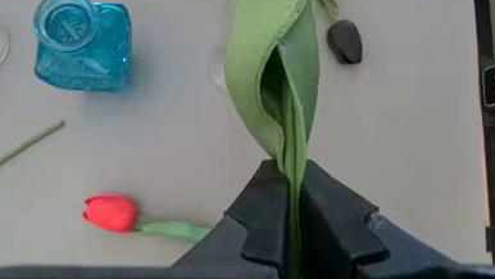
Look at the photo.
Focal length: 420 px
Can u tell how long the red tulip at column 110, row 212 is
Use inches.
1.8
Can you estimate how wide the red tulip at column 110, row 212 actually is, in inches?
1.2
Taking depth into account, what's the distance between the red tulip at column 110, row 212 and the blue vase at column 82, row 27, in inches?
6.4
